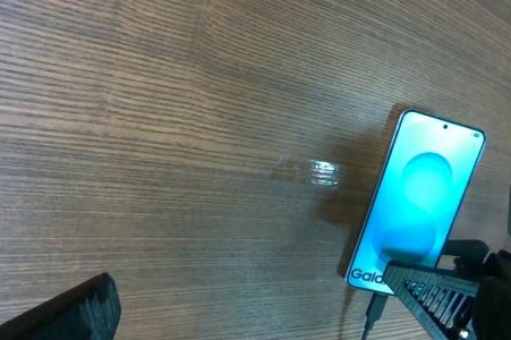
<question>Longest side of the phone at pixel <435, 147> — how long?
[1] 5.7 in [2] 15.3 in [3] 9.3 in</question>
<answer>[1] 5.7 in</answer>
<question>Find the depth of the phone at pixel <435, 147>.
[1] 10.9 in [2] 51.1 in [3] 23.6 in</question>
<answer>[1] 10.9 in</answer>
